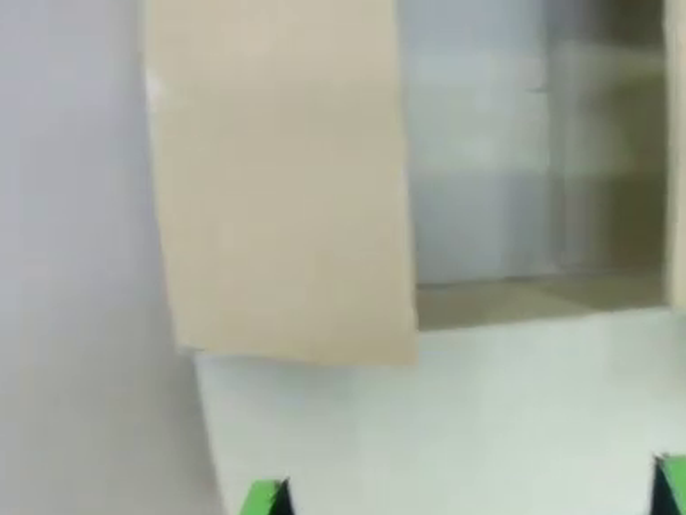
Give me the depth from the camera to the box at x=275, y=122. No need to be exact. 0.26 m
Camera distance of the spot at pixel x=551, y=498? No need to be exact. 0.34 m
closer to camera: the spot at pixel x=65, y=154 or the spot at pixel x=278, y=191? The spot at pixel x=278, y=191
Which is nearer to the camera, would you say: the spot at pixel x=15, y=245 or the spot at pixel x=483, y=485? The spot at pixel x=483, y=485
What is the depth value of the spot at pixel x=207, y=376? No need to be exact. 0.32 m
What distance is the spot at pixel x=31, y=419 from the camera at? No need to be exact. 0.42 m
